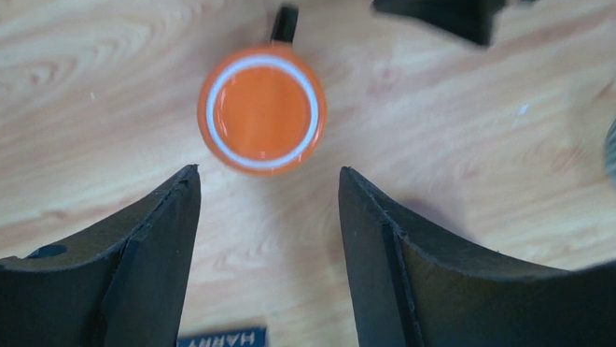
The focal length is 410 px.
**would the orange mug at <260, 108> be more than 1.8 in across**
yes

